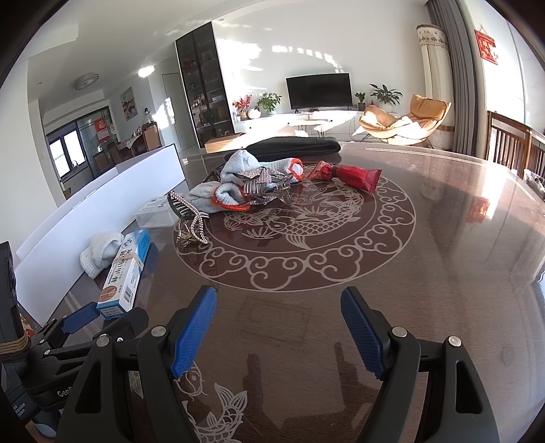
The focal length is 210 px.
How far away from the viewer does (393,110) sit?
2.133 meters

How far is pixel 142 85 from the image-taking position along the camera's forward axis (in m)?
3.072

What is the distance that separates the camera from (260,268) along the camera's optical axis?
8.32 inches

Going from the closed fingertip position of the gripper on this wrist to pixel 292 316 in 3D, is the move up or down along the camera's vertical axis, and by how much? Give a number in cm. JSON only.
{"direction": "down", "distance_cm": 3.0}

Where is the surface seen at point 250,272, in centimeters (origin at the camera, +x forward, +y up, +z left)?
(20.8, -3.8, 2.6)

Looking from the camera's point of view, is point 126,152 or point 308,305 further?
point 126,152

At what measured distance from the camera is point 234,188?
293 millimetres

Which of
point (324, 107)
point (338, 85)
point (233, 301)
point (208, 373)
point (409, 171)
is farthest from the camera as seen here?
point (324, 107)

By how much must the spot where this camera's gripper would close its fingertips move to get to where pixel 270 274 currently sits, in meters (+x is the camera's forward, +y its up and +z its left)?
(0.072, -0.002, 0.006)

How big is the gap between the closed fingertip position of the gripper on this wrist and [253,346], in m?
0.054

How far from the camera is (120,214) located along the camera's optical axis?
334 mm

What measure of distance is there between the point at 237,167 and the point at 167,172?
281 mm

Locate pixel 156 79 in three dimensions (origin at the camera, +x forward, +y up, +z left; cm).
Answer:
(311.2, 340.1, 262.9)

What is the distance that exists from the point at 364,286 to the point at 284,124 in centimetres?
297.2

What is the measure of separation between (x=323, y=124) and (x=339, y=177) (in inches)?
102.20

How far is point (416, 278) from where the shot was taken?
0.161 metres

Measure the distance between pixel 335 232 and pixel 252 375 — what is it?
174mm

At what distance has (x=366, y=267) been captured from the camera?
0.186 meters

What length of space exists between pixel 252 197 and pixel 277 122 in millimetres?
2865

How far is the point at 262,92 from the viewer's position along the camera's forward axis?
2694mm

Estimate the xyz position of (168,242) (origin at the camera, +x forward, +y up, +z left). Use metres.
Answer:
(0.279, -0.012, 0.158)

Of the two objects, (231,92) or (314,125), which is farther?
(231,92)

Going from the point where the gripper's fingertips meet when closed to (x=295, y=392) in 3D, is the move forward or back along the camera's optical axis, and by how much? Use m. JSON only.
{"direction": "back", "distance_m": 0.020}

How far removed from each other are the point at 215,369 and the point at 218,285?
0.286 ft

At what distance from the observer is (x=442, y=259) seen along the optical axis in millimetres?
169

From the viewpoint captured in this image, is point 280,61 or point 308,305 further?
point 280,61

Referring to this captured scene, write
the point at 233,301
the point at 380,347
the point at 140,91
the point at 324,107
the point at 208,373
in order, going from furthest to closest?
the point at 140,91
the point at 324,107
the point at 233,301
the point at 208,373
the point at 380,347
